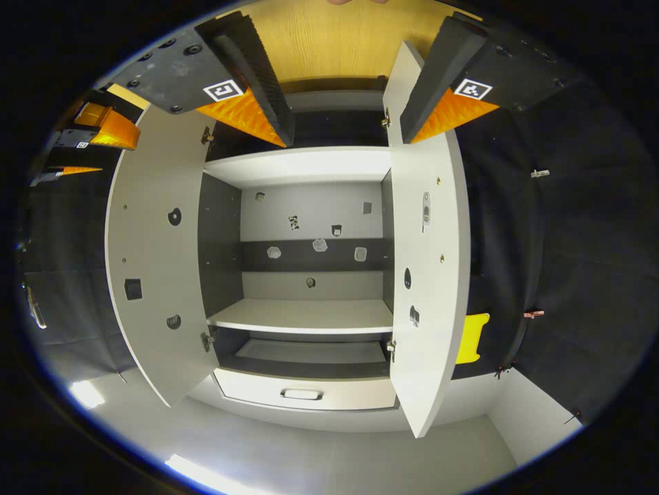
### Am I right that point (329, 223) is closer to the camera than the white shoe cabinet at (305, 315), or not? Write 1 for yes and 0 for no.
0

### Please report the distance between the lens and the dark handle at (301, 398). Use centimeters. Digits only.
46.5

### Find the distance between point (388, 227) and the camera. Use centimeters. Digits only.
62.1

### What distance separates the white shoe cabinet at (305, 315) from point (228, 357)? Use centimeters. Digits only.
30.2

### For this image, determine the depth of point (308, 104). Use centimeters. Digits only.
52.9

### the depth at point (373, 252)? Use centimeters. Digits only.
74.8

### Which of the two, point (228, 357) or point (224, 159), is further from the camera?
point (228, 357)

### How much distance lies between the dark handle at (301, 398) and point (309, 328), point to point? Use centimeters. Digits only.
25.7

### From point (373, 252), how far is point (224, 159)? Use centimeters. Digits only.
57.6

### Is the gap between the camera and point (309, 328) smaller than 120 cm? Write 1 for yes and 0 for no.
1

